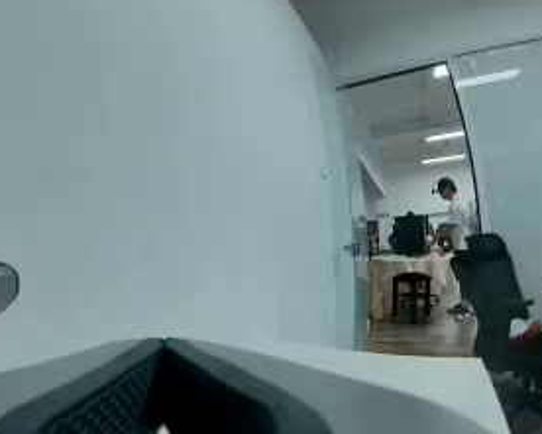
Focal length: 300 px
Q: point column 171, row 154 or point column 393, row 169 nearer to camera
A: point column 171, row 154
Q: What's the camera depth reading for point column 399, row 313 (cm)? Leave out the unit.
A: 314
Q: Using depth, how far is point column 399, row 313 from point column 381, row 34 (cm)? Leave out the unit.
A: 256
